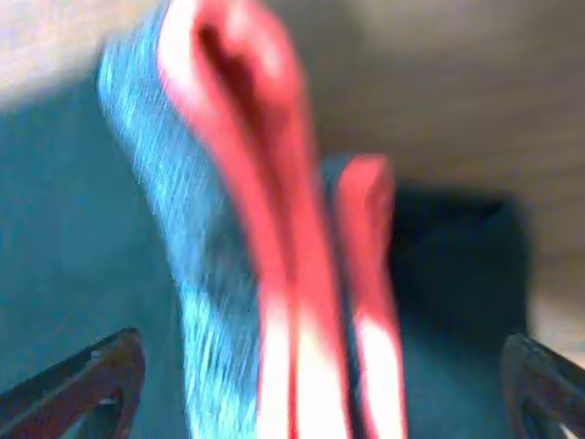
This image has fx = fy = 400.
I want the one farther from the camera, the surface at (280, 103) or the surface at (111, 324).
The surface at (111, 324)

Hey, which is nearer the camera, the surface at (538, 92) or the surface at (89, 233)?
The surface at (538, 92)

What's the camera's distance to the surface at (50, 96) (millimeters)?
182 mm

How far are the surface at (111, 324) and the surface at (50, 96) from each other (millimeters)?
104 mm

